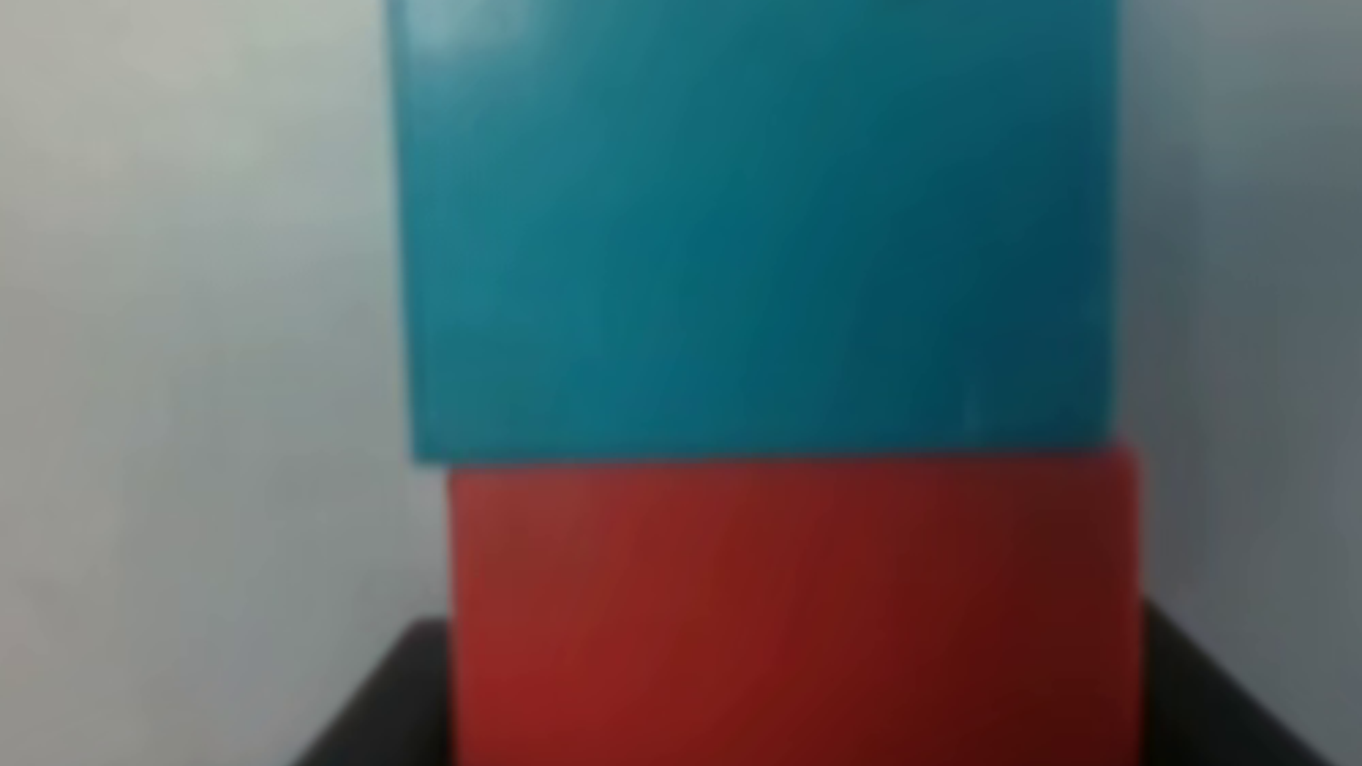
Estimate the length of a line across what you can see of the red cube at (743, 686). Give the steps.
True size: about 4.3 cm
Endpoints: (453, 686), (1139, 686)
Apparent size = 1139 - 453 = 686 px
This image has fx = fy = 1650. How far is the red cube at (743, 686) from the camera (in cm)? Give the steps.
Depth = focal length * true size / apparent size = 1650 * 4.3 / 686 = 10.3 cm
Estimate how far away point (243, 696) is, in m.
0.11
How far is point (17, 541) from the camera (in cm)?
12.9
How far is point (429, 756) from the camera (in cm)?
10.5
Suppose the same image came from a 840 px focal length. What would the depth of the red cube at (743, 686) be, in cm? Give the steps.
Depth = focal length * true size / apparent size = 840 * 4.3 / 686 = 5.3 cm
